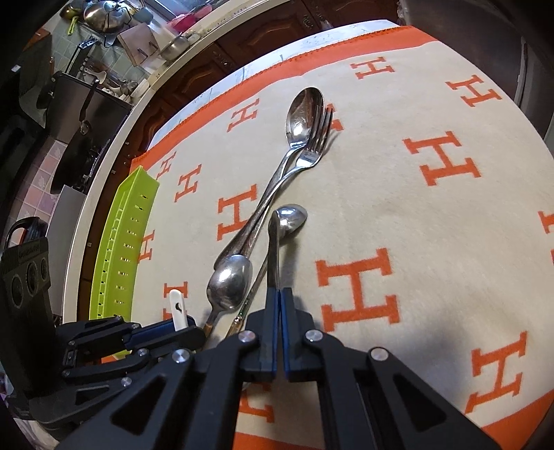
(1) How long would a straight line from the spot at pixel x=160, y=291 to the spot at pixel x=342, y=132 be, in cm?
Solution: roughly 24.4 cm
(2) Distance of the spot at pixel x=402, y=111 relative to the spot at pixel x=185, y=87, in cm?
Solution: roughly 91.4 cm
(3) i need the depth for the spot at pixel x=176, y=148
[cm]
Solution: roughly 32.0 cm
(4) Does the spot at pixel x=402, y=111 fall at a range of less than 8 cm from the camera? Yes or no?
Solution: no
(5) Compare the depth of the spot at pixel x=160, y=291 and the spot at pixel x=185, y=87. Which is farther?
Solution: the spot at pixel x=185, y=87
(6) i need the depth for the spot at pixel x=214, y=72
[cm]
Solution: roughly 63.4 cm
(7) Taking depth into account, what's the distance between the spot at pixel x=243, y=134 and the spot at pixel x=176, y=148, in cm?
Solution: roughly 17.5 cm
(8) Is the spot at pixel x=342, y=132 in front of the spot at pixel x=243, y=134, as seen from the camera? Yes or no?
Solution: yes
